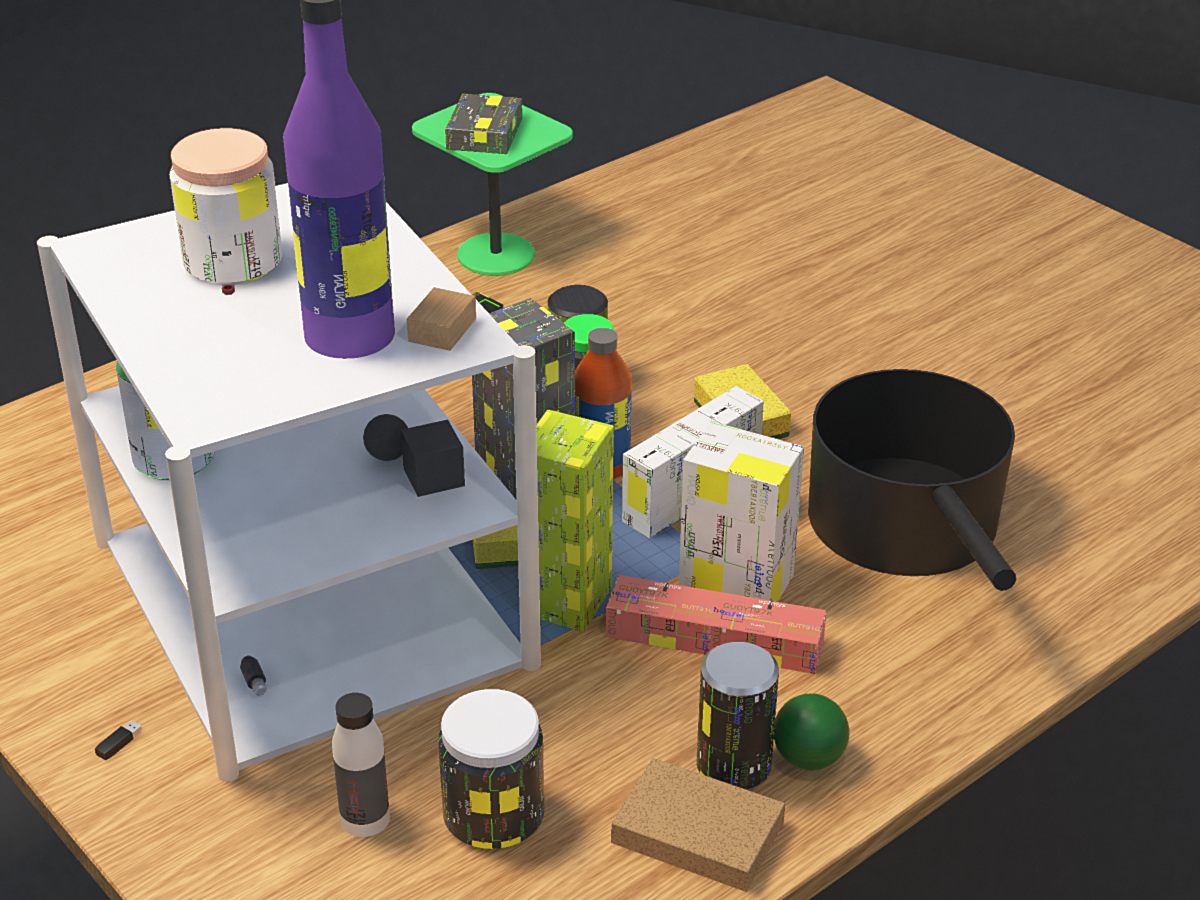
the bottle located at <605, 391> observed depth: 6.4 ft.
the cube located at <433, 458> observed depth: 5.6 ft.
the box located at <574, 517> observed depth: 5.8 ft.
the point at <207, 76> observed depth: 14.5 ft.
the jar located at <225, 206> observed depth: 5.3 ft.
